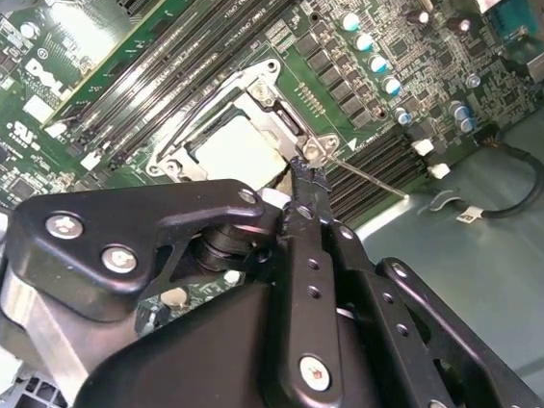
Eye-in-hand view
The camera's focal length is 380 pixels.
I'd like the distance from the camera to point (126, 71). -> 0.202 metres
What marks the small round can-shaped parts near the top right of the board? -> Their light tops have blue markings on them.
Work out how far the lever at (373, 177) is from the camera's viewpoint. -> 0.240 metres
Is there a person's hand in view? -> No, none visible.
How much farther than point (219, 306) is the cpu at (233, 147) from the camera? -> 0.145 metres
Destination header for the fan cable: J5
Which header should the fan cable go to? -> J5
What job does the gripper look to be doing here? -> Working on the CPU socket latch
